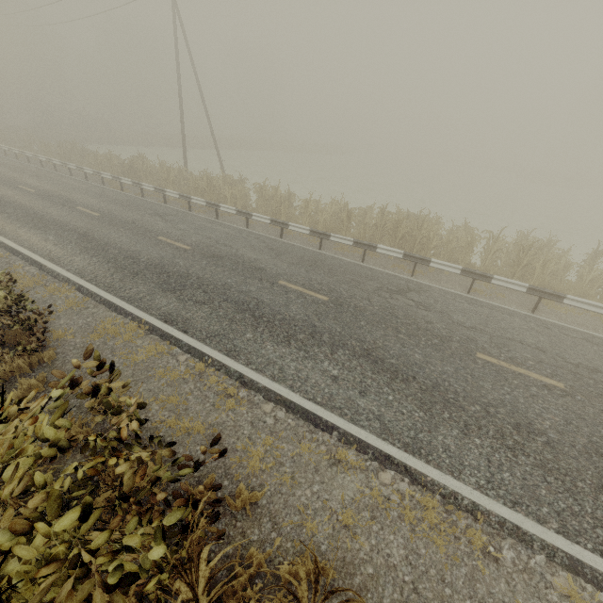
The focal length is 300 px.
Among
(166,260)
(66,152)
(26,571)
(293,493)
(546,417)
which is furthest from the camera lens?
(66,152)

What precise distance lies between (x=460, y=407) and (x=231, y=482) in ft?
14.6

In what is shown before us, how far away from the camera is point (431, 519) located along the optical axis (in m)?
4.25

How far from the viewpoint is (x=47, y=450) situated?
80.1 inches

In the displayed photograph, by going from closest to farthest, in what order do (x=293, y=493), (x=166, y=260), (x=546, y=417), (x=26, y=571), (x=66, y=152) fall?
(x=26, y=571) < (x=293, y=493) < (x=546, y=417) < (x=166, y=260) < (x=66, y=152)

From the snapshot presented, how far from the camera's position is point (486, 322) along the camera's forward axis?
8758 mm

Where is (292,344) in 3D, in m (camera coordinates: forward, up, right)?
(7.14, -1.02, -0.21)

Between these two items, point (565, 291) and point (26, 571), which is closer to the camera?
point (26, 571)

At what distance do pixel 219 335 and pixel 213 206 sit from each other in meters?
9.75

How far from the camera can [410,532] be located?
4.15m

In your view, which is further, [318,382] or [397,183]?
[397,183]

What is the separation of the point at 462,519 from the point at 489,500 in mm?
532

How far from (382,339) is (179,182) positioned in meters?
18.1

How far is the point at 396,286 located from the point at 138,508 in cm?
917

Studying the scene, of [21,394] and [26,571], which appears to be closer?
[26,571]

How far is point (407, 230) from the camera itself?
1238cm

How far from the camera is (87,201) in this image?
15.5 metres

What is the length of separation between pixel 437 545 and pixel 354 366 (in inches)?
128

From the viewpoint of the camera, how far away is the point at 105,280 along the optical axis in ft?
29.5

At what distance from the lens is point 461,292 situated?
10.8 meters

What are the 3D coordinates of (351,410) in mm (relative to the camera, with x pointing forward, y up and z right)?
(5699, -2057, 953)
